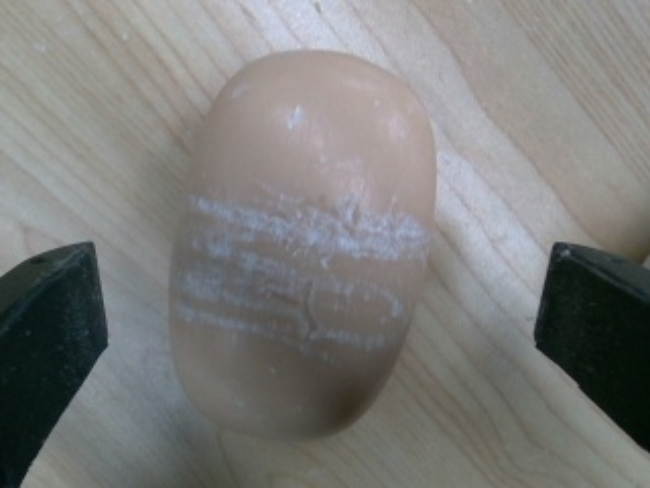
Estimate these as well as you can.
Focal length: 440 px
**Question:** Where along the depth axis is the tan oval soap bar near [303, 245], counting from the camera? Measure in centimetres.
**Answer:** 7.7

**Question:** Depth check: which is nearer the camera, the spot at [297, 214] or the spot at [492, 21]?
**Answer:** spot at [297, 214]

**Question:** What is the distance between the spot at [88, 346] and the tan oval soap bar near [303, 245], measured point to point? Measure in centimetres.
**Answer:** 4.5

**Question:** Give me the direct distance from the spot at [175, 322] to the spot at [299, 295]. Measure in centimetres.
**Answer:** 2.6

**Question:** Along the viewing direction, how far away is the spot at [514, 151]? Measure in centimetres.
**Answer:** 11.8

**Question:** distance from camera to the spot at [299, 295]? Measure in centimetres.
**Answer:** 7.9

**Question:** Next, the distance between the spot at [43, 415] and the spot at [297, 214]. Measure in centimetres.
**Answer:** 5.1

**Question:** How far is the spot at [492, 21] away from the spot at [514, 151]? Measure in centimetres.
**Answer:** 3.3

